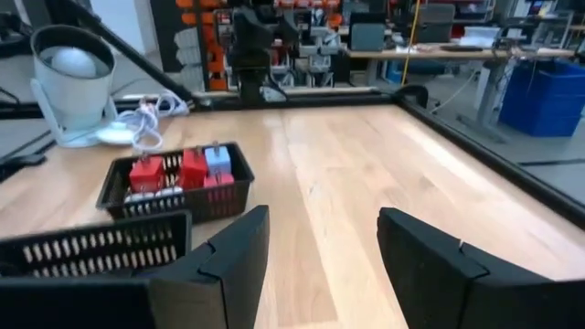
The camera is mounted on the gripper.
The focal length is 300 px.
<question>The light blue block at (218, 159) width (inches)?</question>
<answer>1.1</answer>
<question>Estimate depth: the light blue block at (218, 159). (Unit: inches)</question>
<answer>13.8</answer>
